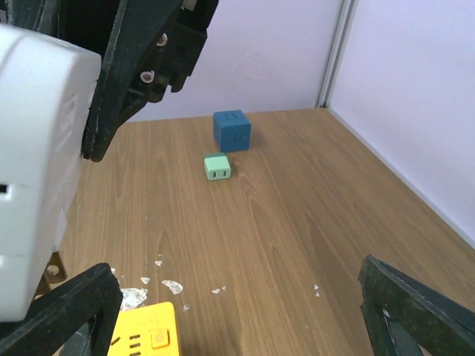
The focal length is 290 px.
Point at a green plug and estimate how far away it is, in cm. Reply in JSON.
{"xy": [217, 167], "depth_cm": 49.3}
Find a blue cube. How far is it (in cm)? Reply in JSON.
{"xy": [231, 130], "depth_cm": 54.3}
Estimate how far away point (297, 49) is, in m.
0.691
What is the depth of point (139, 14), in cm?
10.6
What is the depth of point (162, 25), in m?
0.110
